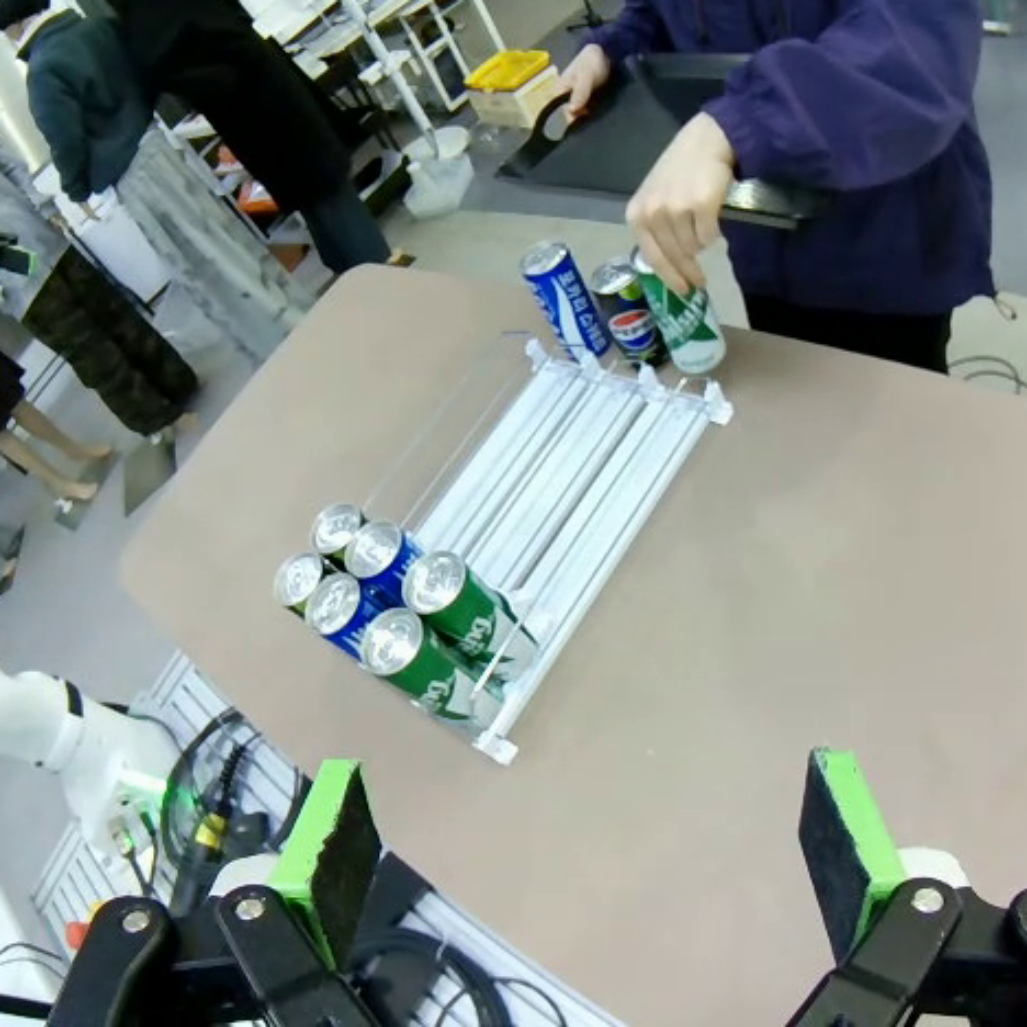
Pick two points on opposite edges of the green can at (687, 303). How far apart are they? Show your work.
True size ~ 5.0 cm
Edge pixels: (655, 317), (708, 296)
Size in pixels = sqrt((708 - 655)**2 + (317 - 296)**2) = 57 px
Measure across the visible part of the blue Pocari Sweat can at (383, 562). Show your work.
True size ~ 4.9 cm
Edge pixels: (368, 585), (405, 533)
Size in pixels = sqrt((405 - 368)**2 + (585 - 533)**2) = 64 px
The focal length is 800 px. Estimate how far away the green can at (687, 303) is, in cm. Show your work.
Depth = focal length * true size / size in pixels = 800 * 5.0 / 57 = 70.2 cm
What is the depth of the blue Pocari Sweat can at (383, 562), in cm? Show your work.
Depth = focal length * true size / size in pixels = 800 * 4.9 / 64 = 61.3 cm
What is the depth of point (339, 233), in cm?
244.6
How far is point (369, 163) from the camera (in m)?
3.186
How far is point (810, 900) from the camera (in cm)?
49.0
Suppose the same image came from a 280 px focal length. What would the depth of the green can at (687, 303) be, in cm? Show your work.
Depth = focal length * true size / size in pixels = 280 * 5.0 / 57 = 24.6 cm
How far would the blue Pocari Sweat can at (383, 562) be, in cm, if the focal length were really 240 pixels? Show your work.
Depth = focal length * true size / size in pixels = 240 * 4.9 / 64 = 18.4 cm
